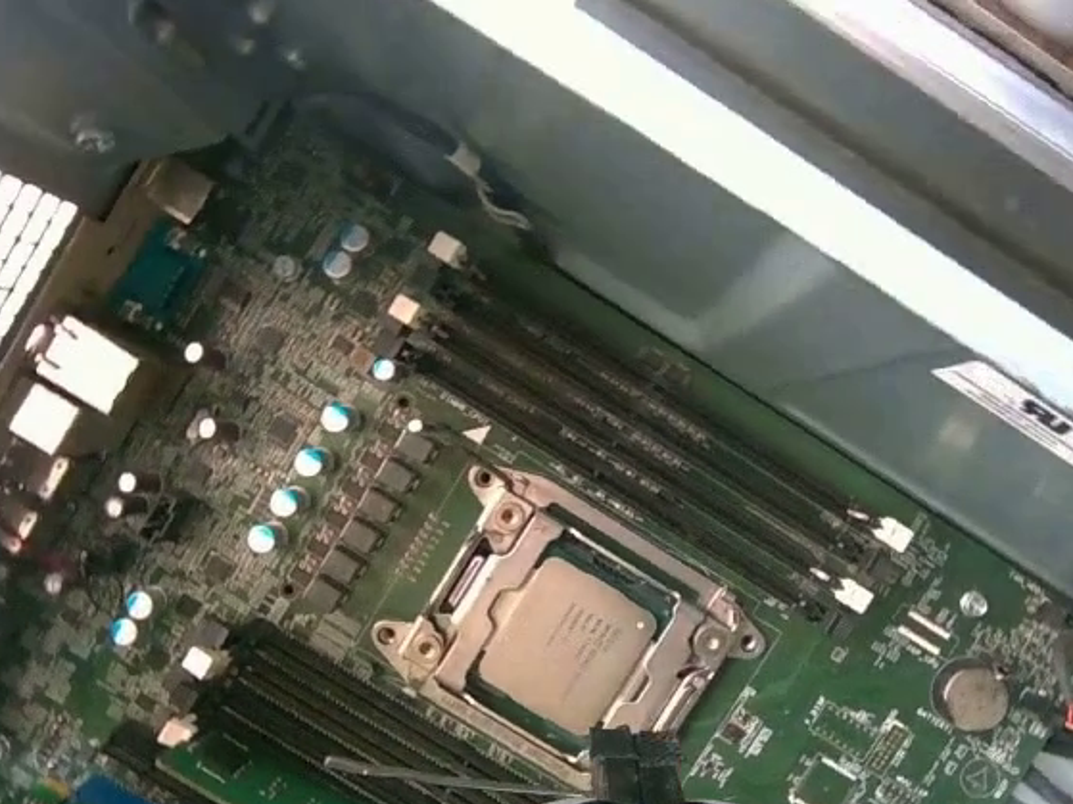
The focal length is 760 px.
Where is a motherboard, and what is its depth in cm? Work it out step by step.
Location: (429, 517)
Edges: (66, 499), (1046, 734)
Size in pixels = sqrt((1046 - 66)^2 + (734 - 499)^2) = 1008 px
Real size: about 30.7 cm
Distance from the camera = focal length * real size / size in pixels = 760 * 30.7 / 1008 = 23.1 cm
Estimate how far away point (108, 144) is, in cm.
15.7
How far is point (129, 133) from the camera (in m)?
0.159
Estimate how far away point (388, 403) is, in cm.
22.8
